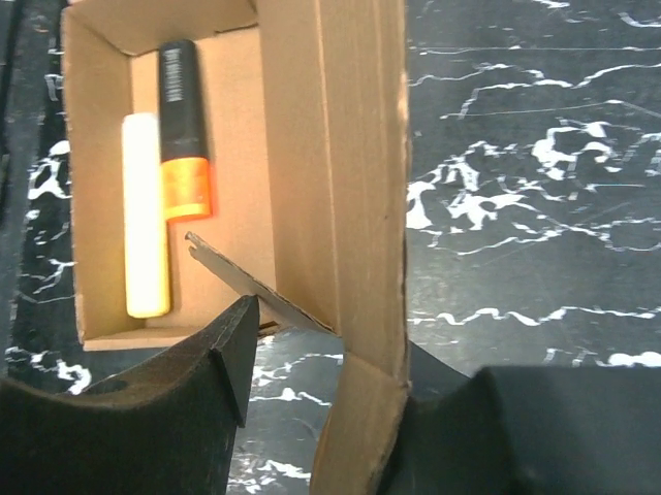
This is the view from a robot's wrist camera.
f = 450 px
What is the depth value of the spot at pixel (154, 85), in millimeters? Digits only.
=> 267
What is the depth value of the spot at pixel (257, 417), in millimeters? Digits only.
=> 248
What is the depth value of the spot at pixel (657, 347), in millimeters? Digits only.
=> 234
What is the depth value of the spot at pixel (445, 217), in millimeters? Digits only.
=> 254
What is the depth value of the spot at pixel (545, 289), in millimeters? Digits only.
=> 243
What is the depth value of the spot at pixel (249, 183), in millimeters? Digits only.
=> 254
